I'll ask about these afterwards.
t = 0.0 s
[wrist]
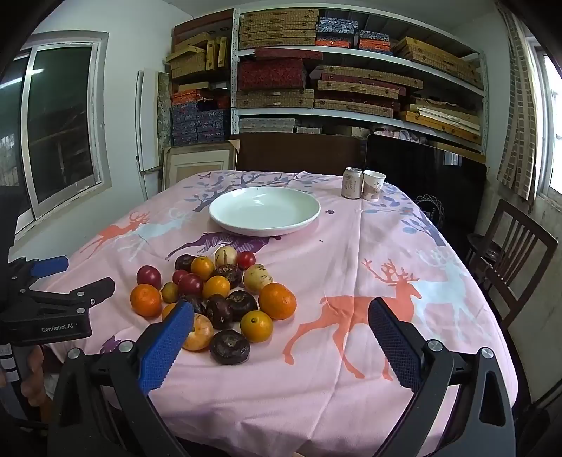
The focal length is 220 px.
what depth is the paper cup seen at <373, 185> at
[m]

0.59 metres.

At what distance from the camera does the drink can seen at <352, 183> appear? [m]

0.62 metres.

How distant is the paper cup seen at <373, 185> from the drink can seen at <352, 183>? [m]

0.06 metres.

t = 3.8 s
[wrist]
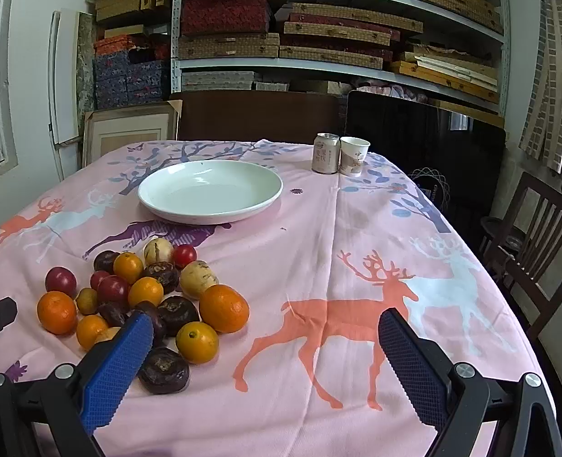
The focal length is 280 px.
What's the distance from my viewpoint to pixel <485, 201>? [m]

1.30 metres.

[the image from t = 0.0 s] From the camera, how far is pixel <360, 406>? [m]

0.15 metres.

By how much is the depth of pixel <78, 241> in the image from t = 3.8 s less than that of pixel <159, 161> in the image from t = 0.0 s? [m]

1.13 metres.

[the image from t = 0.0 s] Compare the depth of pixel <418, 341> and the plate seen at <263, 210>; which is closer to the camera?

Pixel <418, 341>.

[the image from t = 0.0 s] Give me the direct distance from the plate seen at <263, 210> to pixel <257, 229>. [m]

0.15 metres.

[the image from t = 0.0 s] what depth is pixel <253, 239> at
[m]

0.42 metres.

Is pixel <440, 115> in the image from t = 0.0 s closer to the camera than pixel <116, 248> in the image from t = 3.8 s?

No.

